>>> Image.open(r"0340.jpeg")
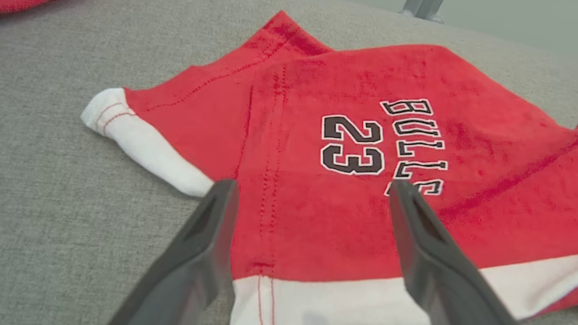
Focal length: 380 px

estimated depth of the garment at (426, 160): 18.0 cm.
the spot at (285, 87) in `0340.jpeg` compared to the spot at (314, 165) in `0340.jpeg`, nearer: The spot at (314, 165) in `0340.jpeg`.
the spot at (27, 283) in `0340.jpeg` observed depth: 13.6 cm.
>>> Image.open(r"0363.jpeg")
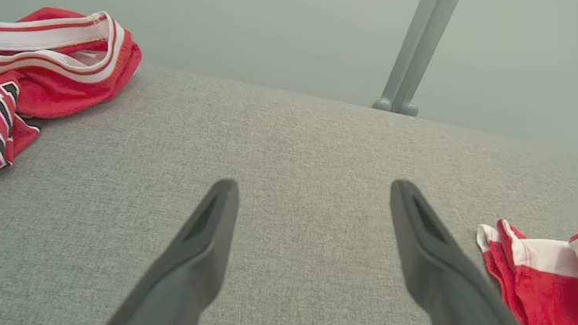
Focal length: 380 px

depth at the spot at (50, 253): 21.5 cm.
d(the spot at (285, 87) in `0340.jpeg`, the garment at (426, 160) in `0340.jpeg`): 8.2 cm.
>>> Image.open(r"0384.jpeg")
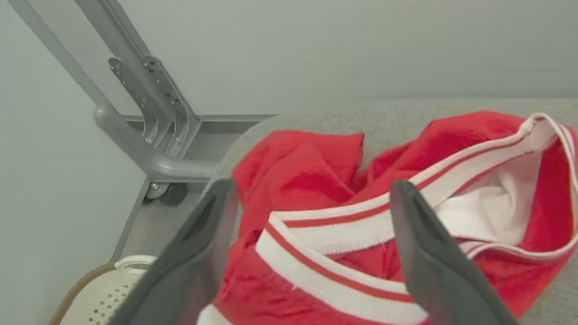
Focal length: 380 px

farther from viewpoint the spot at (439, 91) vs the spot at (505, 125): The spot at (439, 91).
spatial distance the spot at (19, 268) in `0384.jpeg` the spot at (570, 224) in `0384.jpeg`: 54.7 cm.
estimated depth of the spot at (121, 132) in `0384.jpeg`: 61.0 cm.
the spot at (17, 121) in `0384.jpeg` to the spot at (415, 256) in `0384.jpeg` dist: 53.0 cm.
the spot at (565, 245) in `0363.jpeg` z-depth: 28.8 cm.
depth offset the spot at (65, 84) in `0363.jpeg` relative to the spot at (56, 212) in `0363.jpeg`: 6.8 cm.
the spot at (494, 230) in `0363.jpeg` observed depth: 30.8 cm.
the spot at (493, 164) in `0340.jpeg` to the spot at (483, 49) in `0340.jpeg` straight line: 22.1 cm.
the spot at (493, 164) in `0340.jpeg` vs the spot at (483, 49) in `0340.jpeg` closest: The spot at (493, 164) in `0340.jpeg`.
